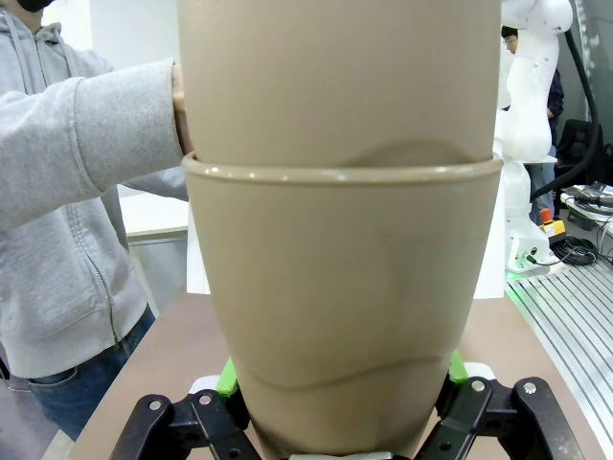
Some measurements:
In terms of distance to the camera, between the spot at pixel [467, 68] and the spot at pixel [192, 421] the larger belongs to the spot at pixel [192, 421].
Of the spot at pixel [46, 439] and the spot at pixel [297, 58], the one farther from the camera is the spot at pixel [46, 439].
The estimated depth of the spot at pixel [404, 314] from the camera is 68 millimeters.
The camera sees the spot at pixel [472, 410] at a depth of 78 millimeters.
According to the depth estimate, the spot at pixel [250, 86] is 54 millimeters from the camera.
